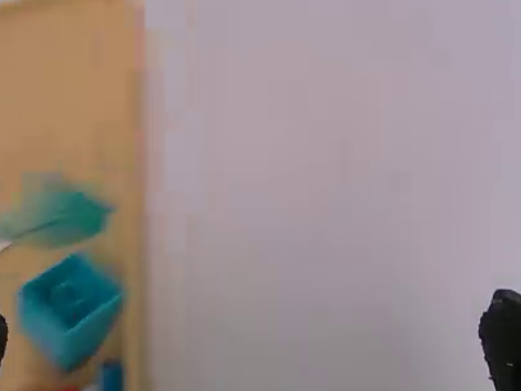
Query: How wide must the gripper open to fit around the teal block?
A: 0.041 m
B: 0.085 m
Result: A
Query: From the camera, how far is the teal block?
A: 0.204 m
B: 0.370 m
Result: A
